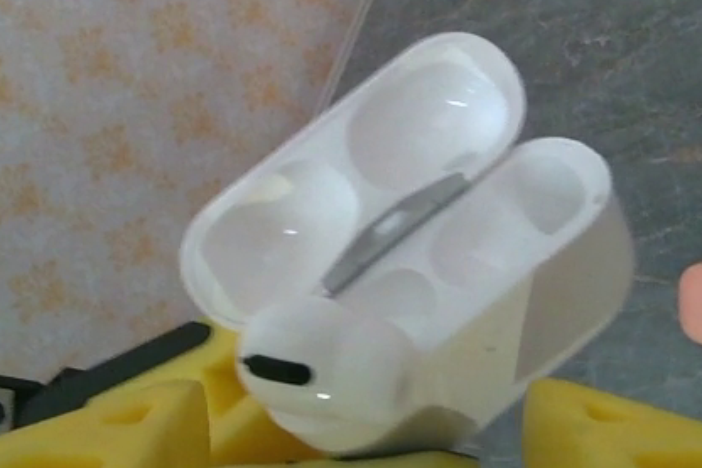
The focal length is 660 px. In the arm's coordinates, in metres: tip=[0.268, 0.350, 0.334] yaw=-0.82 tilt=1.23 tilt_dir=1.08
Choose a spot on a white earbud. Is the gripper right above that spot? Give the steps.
White earbud: at (323, 370)
Where the gripper would land: (365, 410)
Offset right in the image ≈ 0.002 m
Offset up in the image ≈ 0.002 m
Image right, in the arm's axes = (cos(yaw), sin(yaw)) = (cos(-0.82), sin(-0.82)) = (0.682, -0.731)
Image up, in the arm's axes = (-sin(yaw), cos(yaw)) = (0.731, 0.682)
Move = offset right × image right + offset up × image up = 0.002 × (0.682, -0.731) + 0.002 × (0.731, 0.682) = (0.003, 0.000) m
Goal = tip + move = (0.268, 0.350) + (0.003, 0.000) = (0.271, 0.350) m
Distance to move = √(0.003² + 0.000²) = 0.003 m
Lined up (within 0.02 m)? 0.003 < 0.02, so yes
